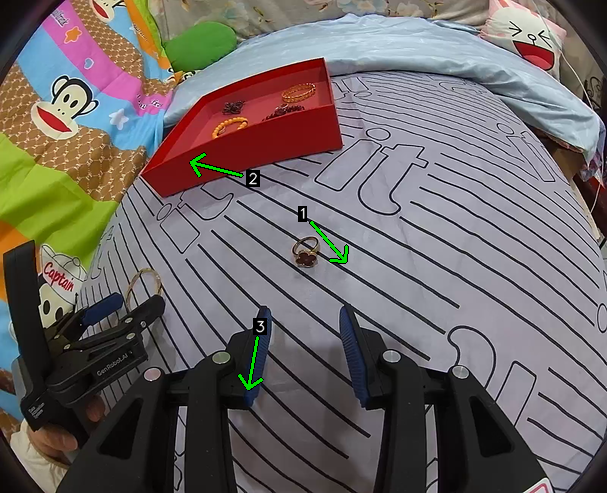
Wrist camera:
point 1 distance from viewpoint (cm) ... 15.8
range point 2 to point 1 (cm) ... 19.5
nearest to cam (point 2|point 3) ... point 3
